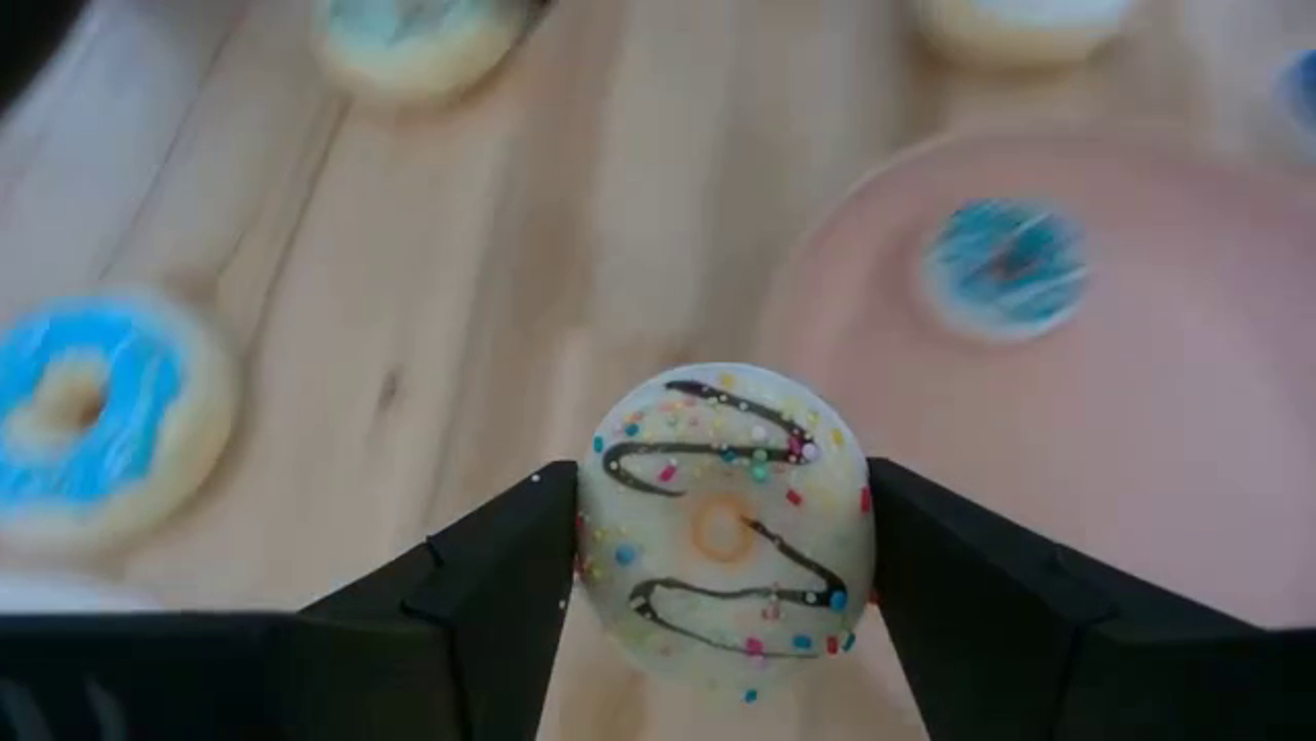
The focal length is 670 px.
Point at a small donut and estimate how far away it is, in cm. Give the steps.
Location: (724, 540)
Edges: (725, 363), (725, 682)
Size in the image = 682 - 363 = 319 px
True size ≈ 4.5 cm
Depth = focal length · true size / size in the image = 670 · 4.5 / 319 = 9.5 cm
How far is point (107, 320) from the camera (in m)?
0.208
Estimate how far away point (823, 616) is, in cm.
8.7
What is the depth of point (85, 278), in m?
0.250
